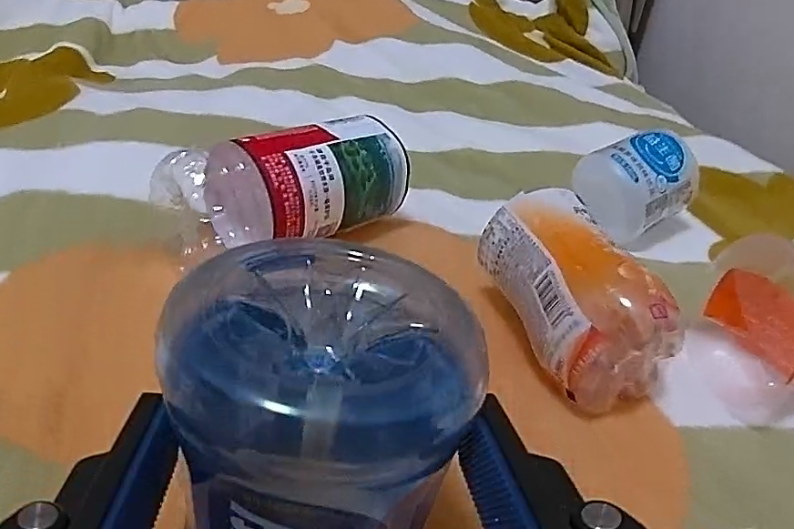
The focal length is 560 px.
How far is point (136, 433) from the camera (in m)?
0.098
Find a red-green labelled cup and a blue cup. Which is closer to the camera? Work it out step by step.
Red-green labelled cup: pixel (305, 190), depth ~ 25.5 cm
Blue cup: pixel (318, 462), depth ~ 9.0 cm
Comparison: 9.0 < 25.5
Closer to the camera: blue cup
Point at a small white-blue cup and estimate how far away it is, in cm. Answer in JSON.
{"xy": [636, 180], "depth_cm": 29.3}
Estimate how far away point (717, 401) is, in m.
0.189
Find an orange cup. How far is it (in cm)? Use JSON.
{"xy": [574, 295], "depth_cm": 18.8}
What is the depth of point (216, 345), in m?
0.102
